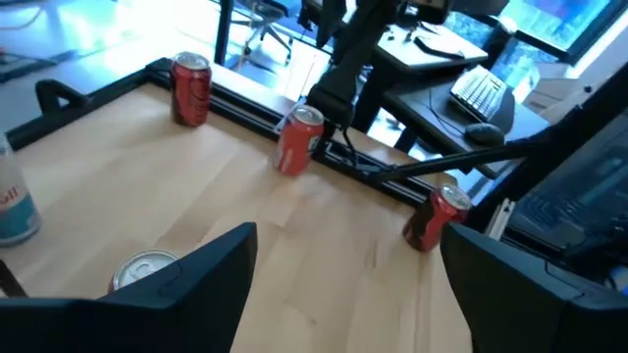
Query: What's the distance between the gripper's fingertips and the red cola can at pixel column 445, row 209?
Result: about 435 millimeters
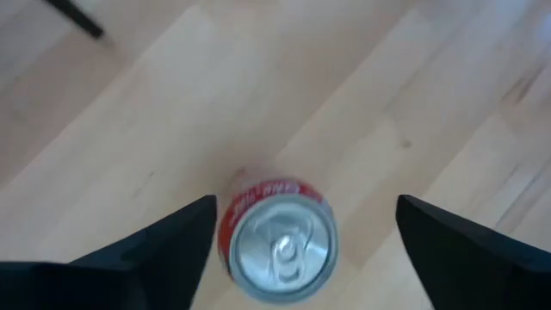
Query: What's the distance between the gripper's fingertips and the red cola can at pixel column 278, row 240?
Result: about 41 millimeters
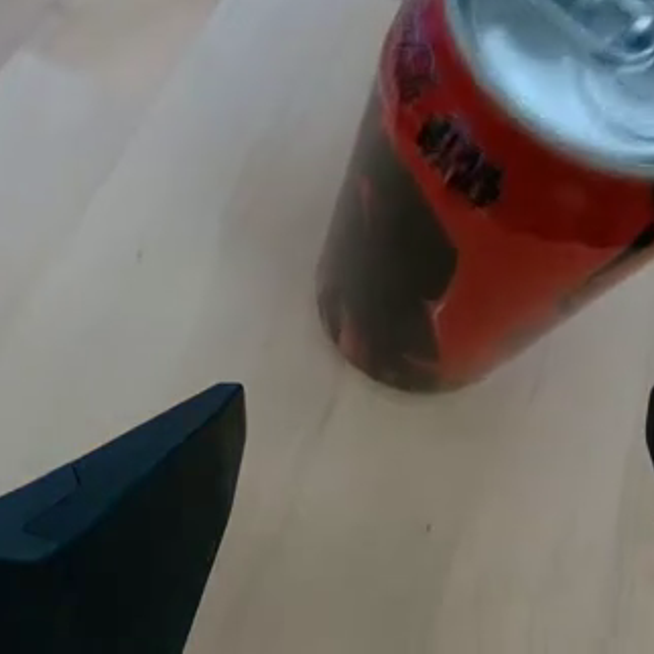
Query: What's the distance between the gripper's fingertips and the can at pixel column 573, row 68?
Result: about 60 millimeters
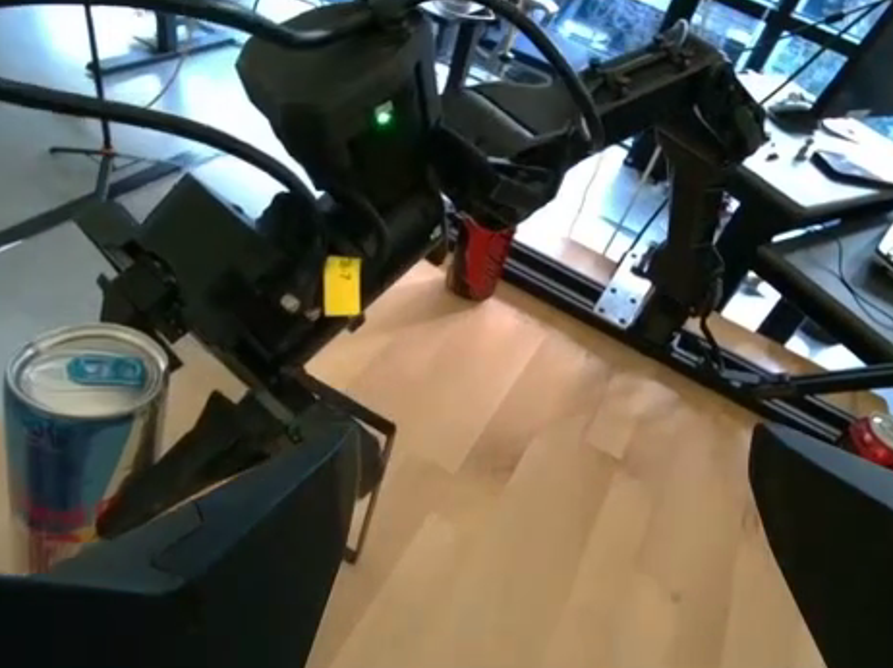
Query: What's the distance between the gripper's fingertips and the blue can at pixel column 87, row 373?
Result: about 216 millimeters
